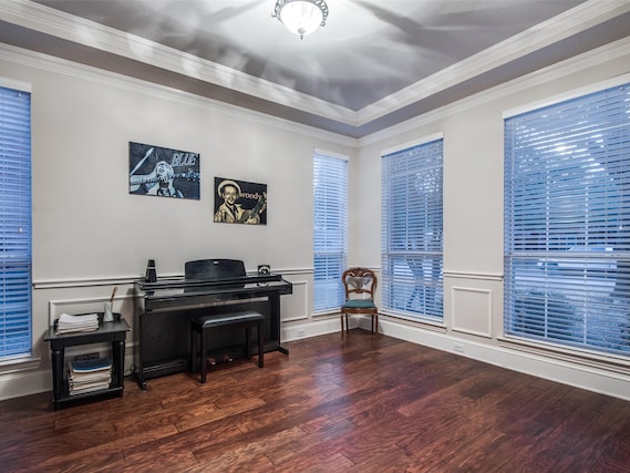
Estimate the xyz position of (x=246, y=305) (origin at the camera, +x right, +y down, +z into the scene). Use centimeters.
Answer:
(-81, 81, 408)

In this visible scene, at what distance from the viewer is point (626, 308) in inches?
107

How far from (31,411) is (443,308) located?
13.0 ft

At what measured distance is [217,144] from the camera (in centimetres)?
393

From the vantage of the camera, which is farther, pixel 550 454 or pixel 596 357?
pixel 596 357

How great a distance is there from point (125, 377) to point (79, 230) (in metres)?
1.43

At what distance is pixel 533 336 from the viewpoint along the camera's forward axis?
330 cm

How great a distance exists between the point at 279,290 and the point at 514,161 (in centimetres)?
279

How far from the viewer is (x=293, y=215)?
4.56 m

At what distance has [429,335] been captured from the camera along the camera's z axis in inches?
165

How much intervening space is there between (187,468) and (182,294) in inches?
59.8

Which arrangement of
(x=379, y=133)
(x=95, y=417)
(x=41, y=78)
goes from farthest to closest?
(x=379, y=133) > (x=41, y=78) > (x=95, y=417)

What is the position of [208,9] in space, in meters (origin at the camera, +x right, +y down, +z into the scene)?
(-0.80, -1.72, 2.62)

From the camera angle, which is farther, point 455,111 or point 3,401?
point 455,111

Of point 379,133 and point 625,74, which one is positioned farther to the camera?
point 379,133

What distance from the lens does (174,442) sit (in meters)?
2.18

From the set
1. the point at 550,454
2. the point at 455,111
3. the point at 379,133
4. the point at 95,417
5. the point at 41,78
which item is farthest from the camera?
the point at 379,133

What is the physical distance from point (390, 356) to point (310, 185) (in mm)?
2396

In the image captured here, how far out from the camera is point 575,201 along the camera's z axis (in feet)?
9.86

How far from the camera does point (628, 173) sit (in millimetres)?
2725

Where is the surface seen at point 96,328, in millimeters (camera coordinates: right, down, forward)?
(-1775, 749, 2830)

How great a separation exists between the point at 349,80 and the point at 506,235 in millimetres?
2342

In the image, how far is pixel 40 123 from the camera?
2.97 meters
